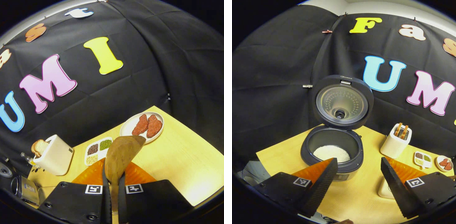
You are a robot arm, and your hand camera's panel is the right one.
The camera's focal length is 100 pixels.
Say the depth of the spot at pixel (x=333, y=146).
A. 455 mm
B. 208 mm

A.

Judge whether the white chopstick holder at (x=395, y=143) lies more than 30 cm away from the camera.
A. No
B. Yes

B.

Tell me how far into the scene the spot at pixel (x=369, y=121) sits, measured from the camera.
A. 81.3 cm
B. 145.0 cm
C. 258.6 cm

A.

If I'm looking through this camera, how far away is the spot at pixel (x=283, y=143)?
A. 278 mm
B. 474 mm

B.

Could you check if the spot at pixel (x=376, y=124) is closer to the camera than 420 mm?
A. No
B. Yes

A.

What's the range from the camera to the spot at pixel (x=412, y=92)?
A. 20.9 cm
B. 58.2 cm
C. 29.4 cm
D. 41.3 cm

B.

